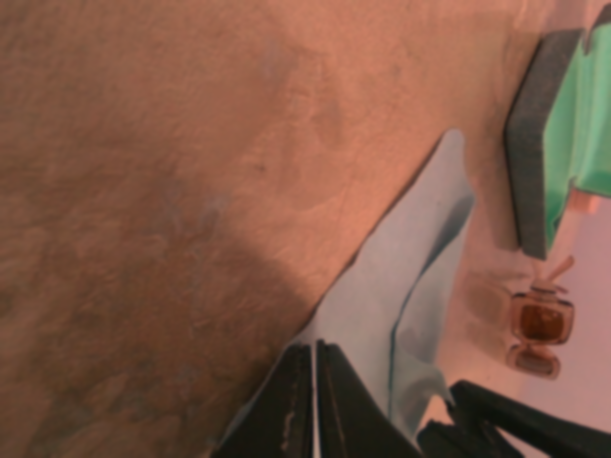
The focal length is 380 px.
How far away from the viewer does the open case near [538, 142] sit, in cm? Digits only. 17.1
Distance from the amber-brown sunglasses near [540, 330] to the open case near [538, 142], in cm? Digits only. 22.9
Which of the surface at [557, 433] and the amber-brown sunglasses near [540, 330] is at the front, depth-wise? surface at [557, 433]
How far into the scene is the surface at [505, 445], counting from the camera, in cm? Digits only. 14.8
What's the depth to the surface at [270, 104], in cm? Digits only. 7.0
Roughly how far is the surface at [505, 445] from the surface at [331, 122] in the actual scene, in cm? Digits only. 14.7
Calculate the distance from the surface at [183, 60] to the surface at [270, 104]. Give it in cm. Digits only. 1.8
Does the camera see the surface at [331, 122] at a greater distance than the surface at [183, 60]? yep
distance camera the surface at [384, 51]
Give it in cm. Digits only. 9.2
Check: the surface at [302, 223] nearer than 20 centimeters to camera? yep
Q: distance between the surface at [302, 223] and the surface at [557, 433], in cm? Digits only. 12.2
